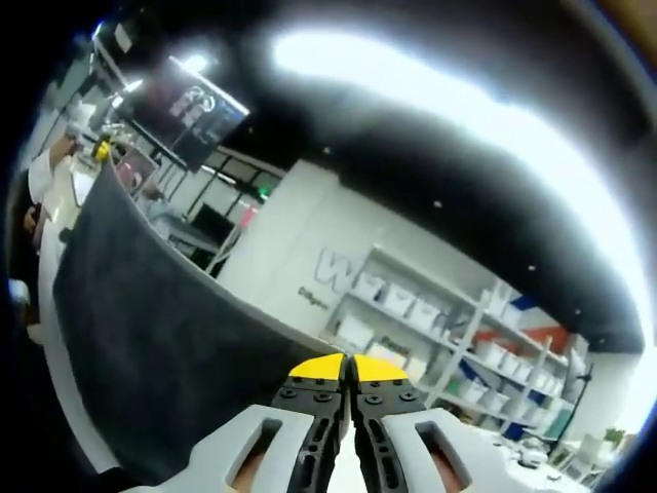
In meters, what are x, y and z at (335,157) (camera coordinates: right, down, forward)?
(-0.120, -1.405, 2.888)

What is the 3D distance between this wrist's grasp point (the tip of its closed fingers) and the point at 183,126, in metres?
0.95

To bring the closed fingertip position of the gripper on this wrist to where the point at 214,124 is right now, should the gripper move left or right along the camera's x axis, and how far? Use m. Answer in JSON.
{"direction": "left", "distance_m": 0.520}

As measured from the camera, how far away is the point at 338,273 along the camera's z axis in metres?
2.92

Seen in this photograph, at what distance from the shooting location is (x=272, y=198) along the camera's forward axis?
3.02m

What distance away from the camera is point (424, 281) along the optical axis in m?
2.50

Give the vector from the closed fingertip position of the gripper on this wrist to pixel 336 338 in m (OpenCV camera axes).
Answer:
(-0.093, 0.860, 2.170)

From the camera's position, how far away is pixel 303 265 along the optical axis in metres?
2.96

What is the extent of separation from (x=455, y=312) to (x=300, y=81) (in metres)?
3.55

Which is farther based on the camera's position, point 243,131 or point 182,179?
point 182,179

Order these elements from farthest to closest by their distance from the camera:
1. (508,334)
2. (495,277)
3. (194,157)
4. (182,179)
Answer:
(182,179) > (495,277) > (508,334) > (194,157)

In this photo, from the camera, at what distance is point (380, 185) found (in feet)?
9.57

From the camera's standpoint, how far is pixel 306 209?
297.7 cm

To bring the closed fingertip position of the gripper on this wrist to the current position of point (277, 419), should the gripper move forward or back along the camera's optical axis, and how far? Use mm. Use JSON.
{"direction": "back", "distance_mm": 77}

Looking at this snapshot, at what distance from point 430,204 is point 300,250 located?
74.25 inches

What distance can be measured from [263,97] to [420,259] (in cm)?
325.8

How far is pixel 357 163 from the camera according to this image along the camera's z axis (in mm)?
2756

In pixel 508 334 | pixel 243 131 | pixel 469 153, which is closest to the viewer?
pixel 469 153

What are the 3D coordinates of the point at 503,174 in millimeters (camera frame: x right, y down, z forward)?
(1525, -781, 1554)

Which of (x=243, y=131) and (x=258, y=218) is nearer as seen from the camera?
(x=258, y=218)

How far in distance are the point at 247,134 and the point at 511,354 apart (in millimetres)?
5533

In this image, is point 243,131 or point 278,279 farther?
point 243,131

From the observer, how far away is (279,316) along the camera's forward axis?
2787 millimetres

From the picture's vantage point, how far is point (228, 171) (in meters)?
4.04

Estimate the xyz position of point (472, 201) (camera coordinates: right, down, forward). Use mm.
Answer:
(1483, -622, 2132)

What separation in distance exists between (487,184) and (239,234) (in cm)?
314.9

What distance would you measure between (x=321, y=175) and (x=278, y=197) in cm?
72.7
